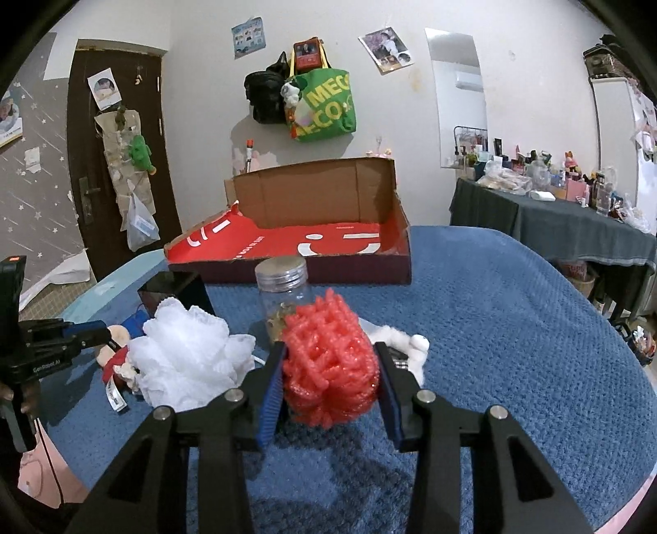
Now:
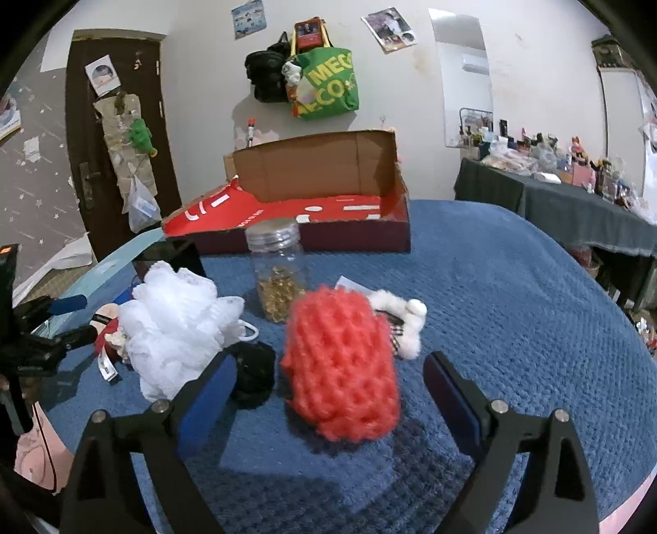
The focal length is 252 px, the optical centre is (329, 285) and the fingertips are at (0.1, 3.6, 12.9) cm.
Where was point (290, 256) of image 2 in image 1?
[298, 294]
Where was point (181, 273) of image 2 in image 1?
[192, 311]
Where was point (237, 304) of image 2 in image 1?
[248, 342]
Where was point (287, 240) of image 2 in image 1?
[296, 281]
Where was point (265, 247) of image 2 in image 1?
[274, 287]
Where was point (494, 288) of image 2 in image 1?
[492, 317]
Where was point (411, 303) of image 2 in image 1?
[415, 338]
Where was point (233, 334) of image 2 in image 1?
[244, 370]
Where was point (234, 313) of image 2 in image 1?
[246, 350]
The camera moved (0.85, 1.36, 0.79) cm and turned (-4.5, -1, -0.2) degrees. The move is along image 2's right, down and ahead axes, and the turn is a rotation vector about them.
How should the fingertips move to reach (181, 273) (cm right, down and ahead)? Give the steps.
In image 1: (192, 311)
Lens distortion: too large to triangulate
Estimated depth ≈ 14.5 cm
Right of the camera ≈ -9.7 cm
Down from the camera ≈ -0.8 cm
Offset = (right, down, depth) − fingertips = (-9.7, -0.8, 14.5) − (0.1, 3.6, 12.9) = (-9.8, -4.4, 1.6) cm
Between the fingers? no
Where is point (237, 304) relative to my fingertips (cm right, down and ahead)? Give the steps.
In image 1: (248, 342)
Lens distortion: too large to triangulate
Estimated depth ≈ 15.7 cm
Right of the camera ≈ -6.0 cm
Down from the camera ≈ 1.3 cm
Offset = (right, down, depth) − fingertips = (-6.0, 1.3, 15.7) − (0.1, 3.6, 12.9) = (-6.1, -2.3, 2.8) cm
Between the fingers? no
